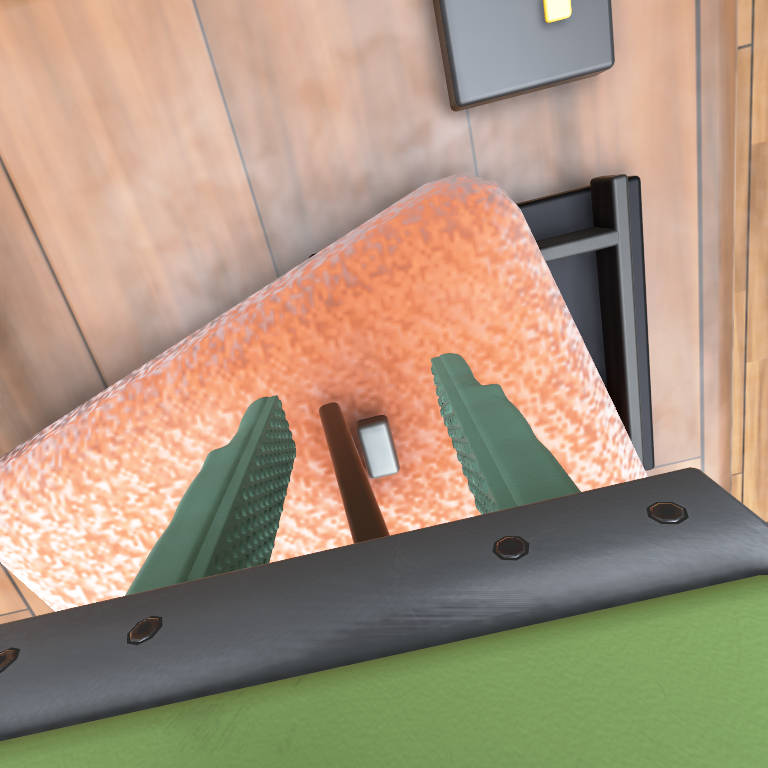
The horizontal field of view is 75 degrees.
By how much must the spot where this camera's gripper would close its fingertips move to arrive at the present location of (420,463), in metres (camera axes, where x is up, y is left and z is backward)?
(-0.032, -0.026, -0.067)

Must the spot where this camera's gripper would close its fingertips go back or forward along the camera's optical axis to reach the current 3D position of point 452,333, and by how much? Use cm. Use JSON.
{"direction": "forward", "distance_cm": 4.4}

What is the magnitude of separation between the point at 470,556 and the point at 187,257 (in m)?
0.262

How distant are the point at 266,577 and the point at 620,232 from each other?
239mm

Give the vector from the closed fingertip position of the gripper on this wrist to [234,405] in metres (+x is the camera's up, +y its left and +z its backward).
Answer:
(-0.002, 0.062, -0.052)

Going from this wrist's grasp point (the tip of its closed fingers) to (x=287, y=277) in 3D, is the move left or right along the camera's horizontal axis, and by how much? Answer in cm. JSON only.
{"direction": "left", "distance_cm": 3.9}

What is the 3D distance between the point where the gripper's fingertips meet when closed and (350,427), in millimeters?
60

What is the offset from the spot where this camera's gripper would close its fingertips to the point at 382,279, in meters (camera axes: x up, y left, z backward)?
(0.054, -0.008, -0.037)

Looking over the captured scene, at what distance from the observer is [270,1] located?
0.241 meters

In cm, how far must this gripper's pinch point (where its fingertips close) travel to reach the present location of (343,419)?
2.7

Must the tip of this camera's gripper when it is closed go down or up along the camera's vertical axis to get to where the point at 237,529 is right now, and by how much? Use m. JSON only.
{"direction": "down", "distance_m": 0.025}

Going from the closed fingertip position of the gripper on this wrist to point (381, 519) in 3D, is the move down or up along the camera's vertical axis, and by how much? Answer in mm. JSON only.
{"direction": "down", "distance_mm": 30}

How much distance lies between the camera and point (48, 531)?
256 mm

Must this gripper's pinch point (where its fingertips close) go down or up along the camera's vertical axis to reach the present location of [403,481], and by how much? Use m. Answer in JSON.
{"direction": "down", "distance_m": 0.042}

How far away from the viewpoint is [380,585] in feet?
0.215

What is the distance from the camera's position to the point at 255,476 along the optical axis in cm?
13.7

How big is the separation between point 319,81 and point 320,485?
20.3 centimetres

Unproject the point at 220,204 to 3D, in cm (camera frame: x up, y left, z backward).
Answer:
(9.7, 8.8, -27.1)

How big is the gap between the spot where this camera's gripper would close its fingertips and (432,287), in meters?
0.069

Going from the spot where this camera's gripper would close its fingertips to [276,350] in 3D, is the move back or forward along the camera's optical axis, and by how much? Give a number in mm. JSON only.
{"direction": "forward", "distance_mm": 46}
